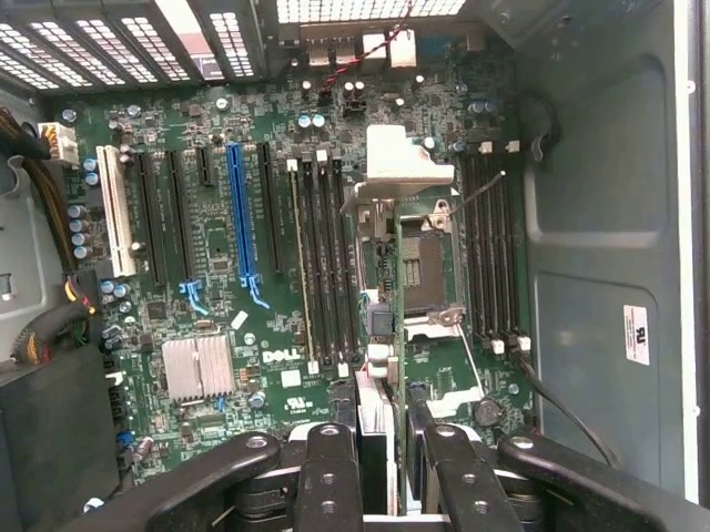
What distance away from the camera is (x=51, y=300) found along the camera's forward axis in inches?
10.90

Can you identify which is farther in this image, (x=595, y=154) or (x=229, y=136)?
(x=229, y=136)

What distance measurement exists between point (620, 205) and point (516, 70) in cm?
14.3

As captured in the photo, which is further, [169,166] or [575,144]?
[169,166]

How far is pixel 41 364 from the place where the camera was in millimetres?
229

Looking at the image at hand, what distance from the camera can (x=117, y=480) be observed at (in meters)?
0.28

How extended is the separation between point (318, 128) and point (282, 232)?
78 millimetres

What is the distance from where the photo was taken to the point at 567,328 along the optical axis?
29.2 cm

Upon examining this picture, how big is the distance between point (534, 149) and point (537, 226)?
0.06 meters

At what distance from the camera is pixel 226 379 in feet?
1.01

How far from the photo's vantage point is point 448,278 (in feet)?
1.07

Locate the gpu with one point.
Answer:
(376, 405)

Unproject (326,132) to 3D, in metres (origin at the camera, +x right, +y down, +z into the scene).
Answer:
(-0.019, -0.098, 0.308)

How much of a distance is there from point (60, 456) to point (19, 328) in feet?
0.25

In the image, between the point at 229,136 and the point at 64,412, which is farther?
the point at 229,136

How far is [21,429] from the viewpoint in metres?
0.20

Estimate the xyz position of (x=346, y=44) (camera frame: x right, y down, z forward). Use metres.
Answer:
(-0.005, -0.151, 0.288)

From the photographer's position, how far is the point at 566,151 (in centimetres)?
27.8
